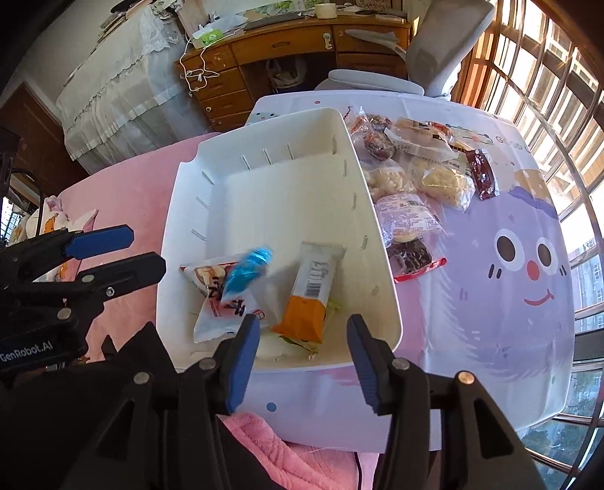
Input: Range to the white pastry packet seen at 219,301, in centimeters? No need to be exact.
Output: That's 25 centimeters.
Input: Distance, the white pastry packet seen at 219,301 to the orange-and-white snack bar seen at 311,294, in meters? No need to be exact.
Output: approx 0.10 meters
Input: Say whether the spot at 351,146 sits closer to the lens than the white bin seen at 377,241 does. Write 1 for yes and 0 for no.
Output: 0
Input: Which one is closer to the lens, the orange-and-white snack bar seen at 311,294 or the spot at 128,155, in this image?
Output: The closer one is the orange-and-white snack bar seen at 311,294.
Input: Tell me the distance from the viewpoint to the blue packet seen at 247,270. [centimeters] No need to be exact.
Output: 26 centimeters.
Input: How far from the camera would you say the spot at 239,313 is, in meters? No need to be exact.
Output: Maybe 0.25 meters.
